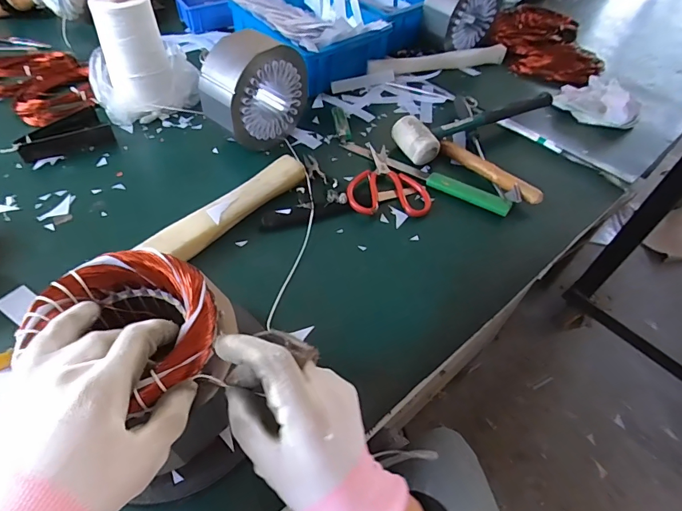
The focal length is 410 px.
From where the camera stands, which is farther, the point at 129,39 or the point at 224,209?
the point at 129,39

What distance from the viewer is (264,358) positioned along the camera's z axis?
0.24 metres

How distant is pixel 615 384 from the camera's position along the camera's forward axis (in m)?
1.31

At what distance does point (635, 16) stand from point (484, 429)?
81.49 inches

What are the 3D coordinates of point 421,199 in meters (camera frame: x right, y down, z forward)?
(0.111, -0.078, 0.578)

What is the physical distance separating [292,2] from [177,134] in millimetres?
407

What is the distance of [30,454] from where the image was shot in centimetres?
19.4

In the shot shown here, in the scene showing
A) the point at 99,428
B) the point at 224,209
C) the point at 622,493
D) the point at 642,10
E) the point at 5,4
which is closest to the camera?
the point at 99,428

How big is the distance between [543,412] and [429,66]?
94.5 cm

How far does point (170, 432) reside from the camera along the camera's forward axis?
233 mm

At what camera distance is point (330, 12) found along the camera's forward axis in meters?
0.83

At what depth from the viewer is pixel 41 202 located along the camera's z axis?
52.8 centimetres

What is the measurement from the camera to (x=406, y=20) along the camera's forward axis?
0.78 m

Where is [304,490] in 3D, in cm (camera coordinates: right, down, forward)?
(-2.2, 14.1, 24.6)

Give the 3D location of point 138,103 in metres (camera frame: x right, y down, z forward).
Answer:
(-0.328, -0.245, 0.645)

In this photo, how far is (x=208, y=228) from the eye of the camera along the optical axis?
482mm

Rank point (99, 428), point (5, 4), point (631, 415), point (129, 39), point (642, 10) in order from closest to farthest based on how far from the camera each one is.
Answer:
1. point (99, 428)
2. point (129, 39)
3. point (5, 4)
4. point (631, 415)
5. point (642, 10)

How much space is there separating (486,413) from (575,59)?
0.85 meters

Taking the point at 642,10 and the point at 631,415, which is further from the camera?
the point at 642,10

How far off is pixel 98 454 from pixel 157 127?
0.57m

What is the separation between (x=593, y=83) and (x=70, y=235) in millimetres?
846

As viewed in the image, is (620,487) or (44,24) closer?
(44,24)

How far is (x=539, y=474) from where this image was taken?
3.438ft
